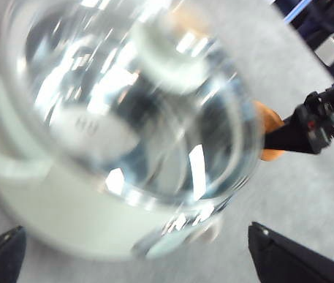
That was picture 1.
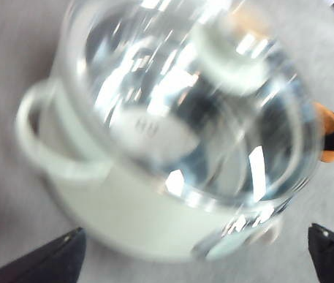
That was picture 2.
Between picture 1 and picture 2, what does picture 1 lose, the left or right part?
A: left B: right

A: left

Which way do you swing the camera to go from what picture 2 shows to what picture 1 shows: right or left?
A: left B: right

B: right

